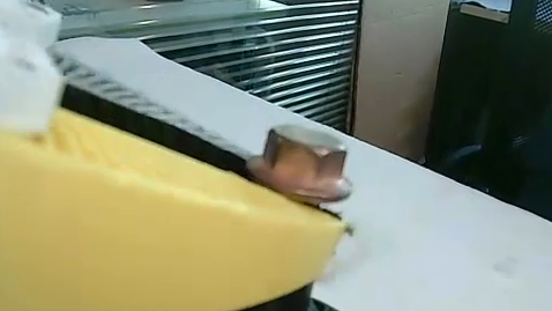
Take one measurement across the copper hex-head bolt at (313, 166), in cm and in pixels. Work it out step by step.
Real size ≈ 1.6 cm
Endpoints: (263, 150), (344, 177)
Size in the image = sqrt((344 - 263)^2 + (177 - 150)^2) = 85 px
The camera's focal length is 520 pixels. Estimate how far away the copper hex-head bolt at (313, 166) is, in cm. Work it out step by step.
Depth = focal length * real size / size in the image = 520 * 1.6 / 85 = 9.8 cm
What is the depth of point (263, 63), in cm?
109.0
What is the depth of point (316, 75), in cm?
121.8
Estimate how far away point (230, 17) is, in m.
0.994
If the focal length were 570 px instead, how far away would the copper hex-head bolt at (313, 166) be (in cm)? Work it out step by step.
Depth = focal length * real size / size in the image = 570 * 1.6 / 85 = 10.7 cm
